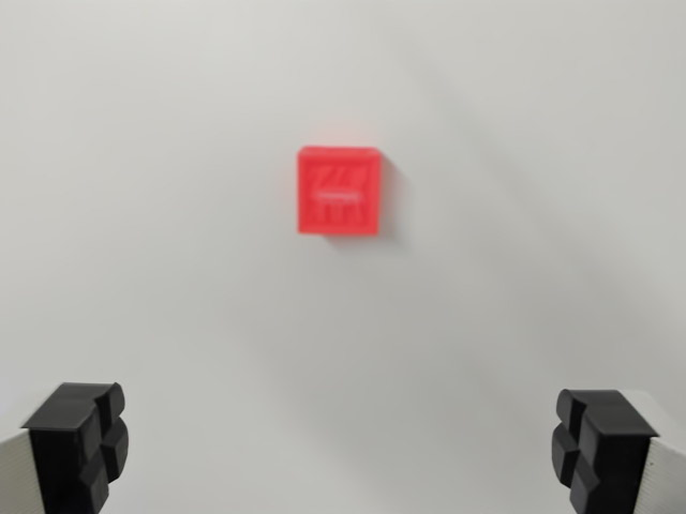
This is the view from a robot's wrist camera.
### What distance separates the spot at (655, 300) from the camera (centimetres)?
Roughly 42.6 cm from the viewpoint.

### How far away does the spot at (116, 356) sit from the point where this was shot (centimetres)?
That's 43.1 cm.

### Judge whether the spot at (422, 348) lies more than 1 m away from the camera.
nope

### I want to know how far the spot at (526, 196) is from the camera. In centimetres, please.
Estimated at 40.2 cm.

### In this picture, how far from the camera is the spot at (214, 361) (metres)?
0.434 m.

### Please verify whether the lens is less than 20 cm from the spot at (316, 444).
nope

